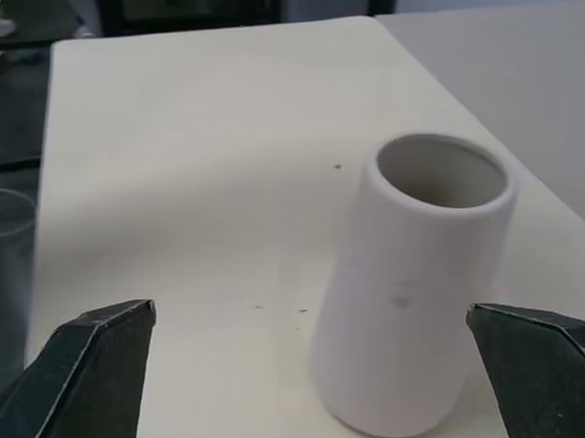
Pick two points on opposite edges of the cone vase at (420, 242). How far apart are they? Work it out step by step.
Real span: about 14.9 cm
Endpoints: (368, 435), (450, 136)
Apparent span = sqrt((450 - 368)^2 + (435 - 136)^2) = 310 px
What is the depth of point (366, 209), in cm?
20.5
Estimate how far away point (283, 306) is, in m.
0.327
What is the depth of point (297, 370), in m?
0.295
